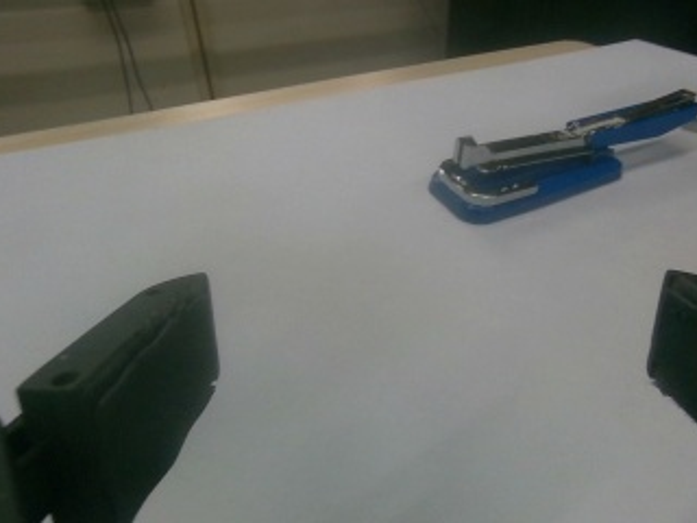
[request] Along the viewing direction, how far away is the stapler seen at [554, 157]? Answer in mm. Reply in plain English.
[reply] 295 mm or so.
[request] Along the viewing direction, how far away is point [179, 303]? Answer in mm. Reply in plain English.
[reply] 81 mm or so.
[request] Along the viewing direction, how far away is point [343, 62]? Answer in mm. Reply in plain English.
[reply] 1603 mm or so.
